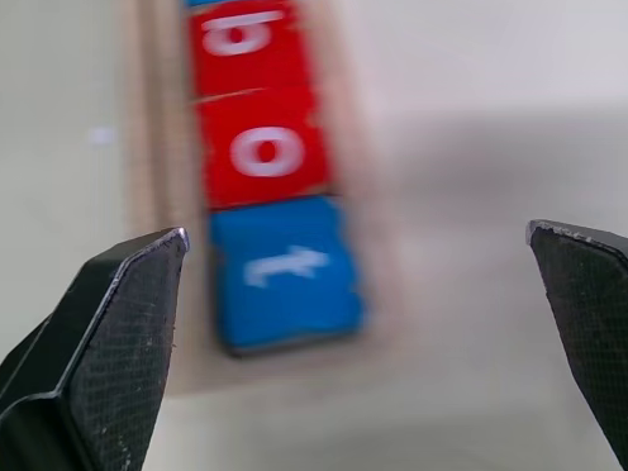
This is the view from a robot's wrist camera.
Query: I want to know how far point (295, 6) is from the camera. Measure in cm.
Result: That's 13.7 centimetres.
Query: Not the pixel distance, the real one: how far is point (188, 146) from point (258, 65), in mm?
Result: I'd say 29 millimetres.
